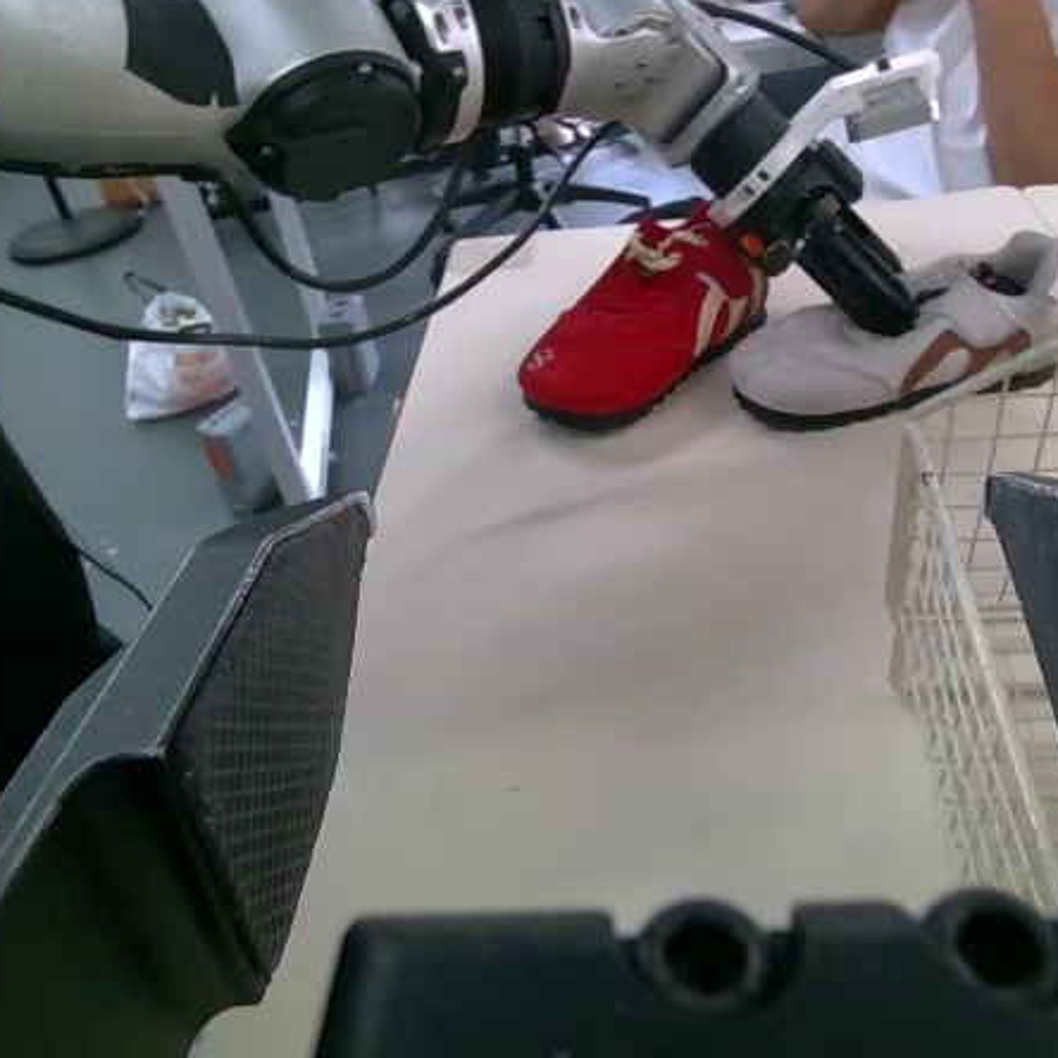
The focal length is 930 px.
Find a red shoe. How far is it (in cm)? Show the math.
Position in the image: (680, 296)
Opposite edges: (529, 407), (738, 245)
Size in pixels = sqrt((738 - 529)^2 + (407 - 245)^2) = 264 px
Physical size ≈ 13.3 cm
Distance from the camera = focal length * physical size / size in pixels = 930 * 13.3 / 264 = 46.9 cm
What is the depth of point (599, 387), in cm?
43.6
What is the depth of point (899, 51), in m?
1.03
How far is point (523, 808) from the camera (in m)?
0.29
